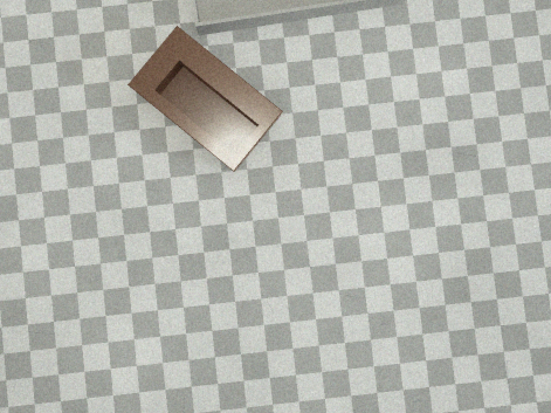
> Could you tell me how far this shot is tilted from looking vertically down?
~4°
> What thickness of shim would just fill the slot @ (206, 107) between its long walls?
~2.2 centimeters
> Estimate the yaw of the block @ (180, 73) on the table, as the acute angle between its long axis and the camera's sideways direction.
~39°
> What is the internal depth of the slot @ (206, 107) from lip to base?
~1.8 centimeters
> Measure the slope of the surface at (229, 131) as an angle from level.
~0°
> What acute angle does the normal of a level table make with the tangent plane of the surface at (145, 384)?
~90°
